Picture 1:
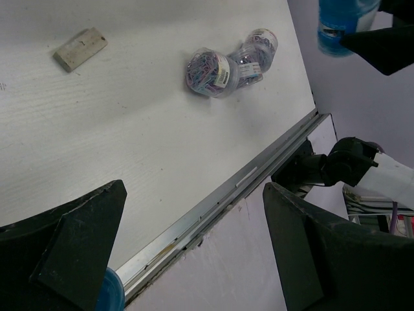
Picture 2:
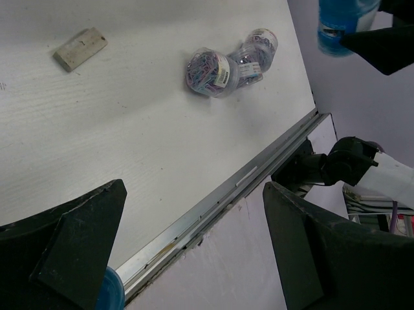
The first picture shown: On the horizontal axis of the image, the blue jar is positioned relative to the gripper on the right.
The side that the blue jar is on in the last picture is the right.
